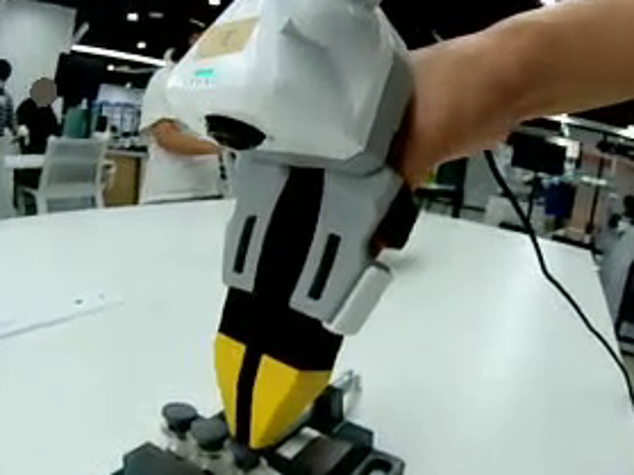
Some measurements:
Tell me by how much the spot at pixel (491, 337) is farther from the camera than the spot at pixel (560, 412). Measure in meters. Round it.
0.20 m
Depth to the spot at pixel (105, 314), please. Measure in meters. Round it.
0.50 m
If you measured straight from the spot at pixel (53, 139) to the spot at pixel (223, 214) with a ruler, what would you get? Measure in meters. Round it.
2.15 m
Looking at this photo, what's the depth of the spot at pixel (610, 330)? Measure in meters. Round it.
0.67 m
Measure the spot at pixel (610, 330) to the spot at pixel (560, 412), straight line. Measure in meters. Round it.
0.37 m
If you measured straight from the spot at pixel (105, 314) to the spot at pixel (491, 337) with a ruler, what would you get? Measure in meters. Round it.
0.48 m
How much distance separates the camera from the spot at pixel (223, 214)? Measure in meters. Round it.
1.32 m
